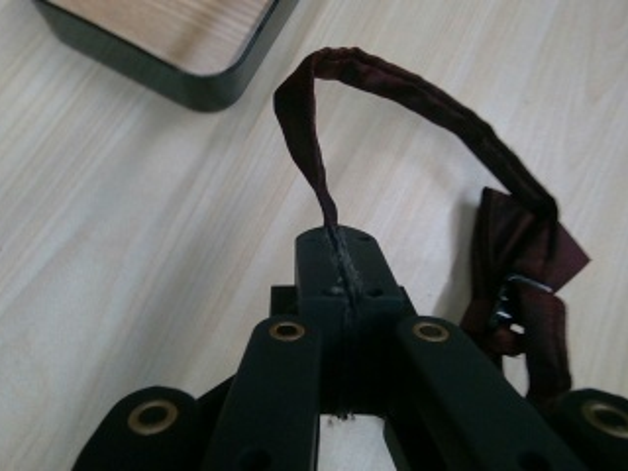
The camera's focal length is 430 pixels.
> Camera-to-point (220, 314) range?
Point (220, 314) has a depth from the camera of 17.6cm.
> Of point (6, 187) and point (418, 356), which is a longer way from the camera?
Between point (6, 187) and point (418, 356), the more distant from the lens is point (6, 187).
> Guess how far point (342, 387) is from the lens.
The camera sees point (342, 387) at a depth of 8.4cm.
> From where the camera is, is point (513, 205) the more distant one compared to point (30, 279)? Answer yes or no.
Yes.
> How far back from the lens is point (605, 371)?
Looking through the camera, point (605, 371) is about 20.2cm away.
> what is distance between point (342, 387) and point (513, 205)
A straight line from point (342, 387) to point (513, 205) would be 14.7cm long.
